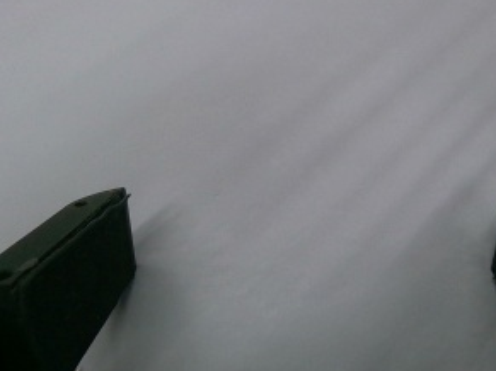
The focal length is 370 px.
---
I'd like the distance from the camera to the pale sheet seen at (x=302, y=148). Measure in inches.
4.4
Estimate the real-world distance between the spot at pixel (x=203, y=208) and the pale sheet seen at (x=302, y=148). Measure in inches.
1.3
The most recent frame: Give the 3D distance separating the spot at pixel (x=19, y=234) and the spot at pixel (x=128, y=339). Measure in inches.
1.7
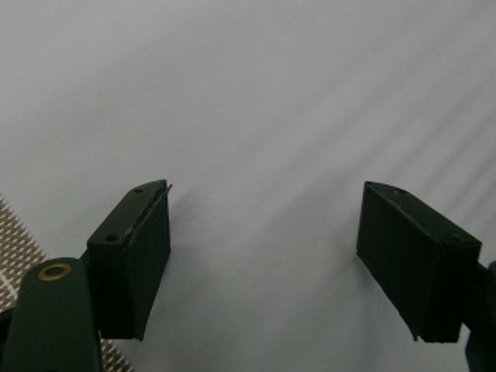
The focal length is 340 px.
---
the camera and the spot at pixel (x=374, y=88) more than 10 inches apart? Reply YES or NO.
NO
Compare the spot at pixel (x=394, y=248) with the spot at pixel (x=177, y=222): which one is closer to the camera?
spot at pixel (x=394, y=248)
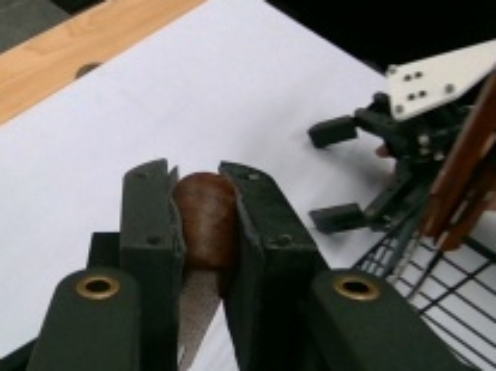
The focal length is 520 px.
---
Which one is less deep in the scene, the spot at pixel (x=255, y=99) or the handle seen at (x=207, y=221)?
handle seen at (x=207, y=221)
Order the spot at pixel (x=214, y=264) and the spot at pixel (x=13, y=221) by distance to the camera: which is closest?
spot at pixel (x=214, y=264)
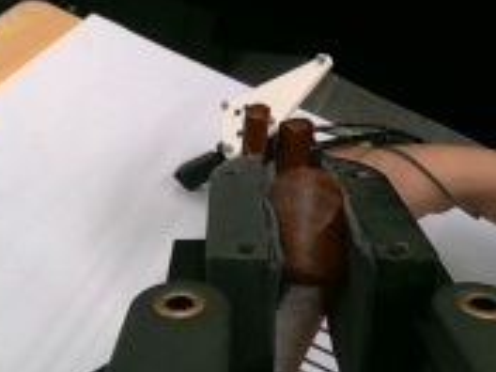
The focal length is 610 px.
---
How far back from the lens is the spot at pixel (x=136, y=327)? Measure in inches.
2.6
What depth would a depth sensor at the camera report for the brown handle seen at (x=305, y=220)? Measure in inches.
3.7
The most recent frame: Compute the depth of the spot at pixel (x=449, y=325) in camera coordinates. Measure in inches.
2.7
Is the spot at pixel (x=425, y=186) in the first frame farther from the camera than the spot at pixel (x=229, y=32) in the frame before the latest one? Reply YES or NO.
NO
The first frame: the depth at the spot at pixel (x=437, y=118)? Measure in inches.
4.4
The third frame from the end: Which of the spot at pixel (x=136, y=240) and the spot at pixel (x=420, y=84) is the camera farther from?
spot at pixel (x=420, y=84)
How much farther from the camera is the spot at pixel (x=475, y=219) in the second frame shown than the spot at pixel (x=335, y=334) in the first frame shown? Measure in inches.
1.2
